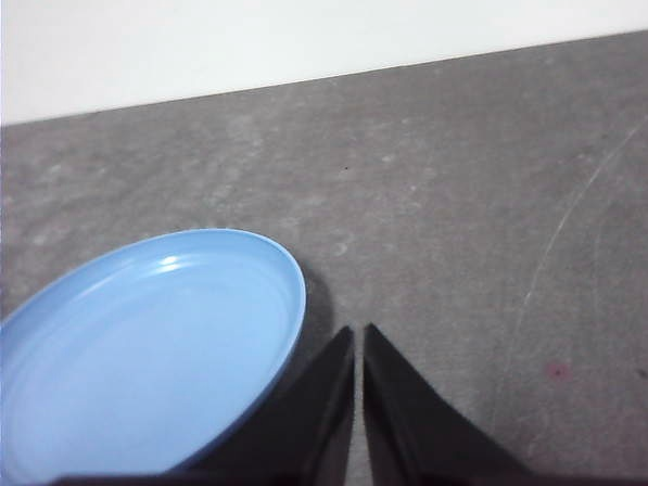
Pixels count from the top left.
Tell me how the hand must move, in its own frame, to be at the blue plate at (153, 345). Measure in m. -> left 0.125, down 0.106, forward 0.150
